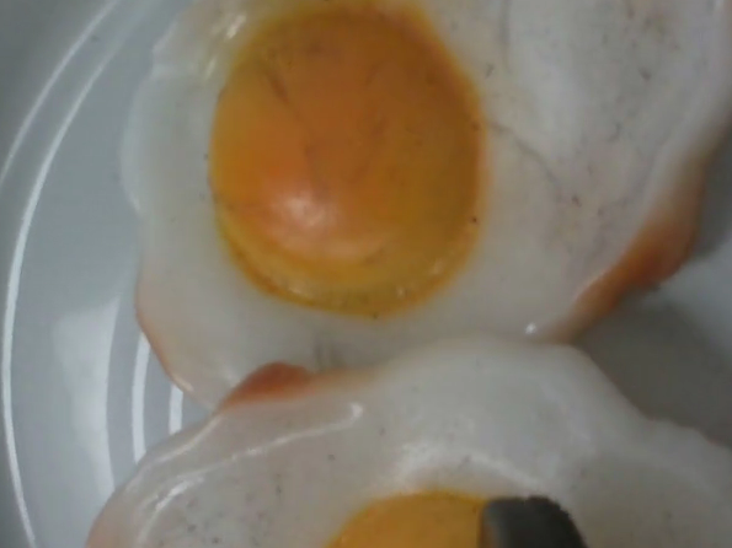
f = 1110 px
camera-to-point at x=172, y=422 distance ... 16.6 cm.
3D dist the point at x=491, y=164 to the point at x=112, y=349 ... 6.9 cm.
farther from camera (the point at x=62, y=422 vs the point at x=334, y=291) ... The point at x=62, y=422.
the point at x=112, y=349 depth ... 16.7 cm.
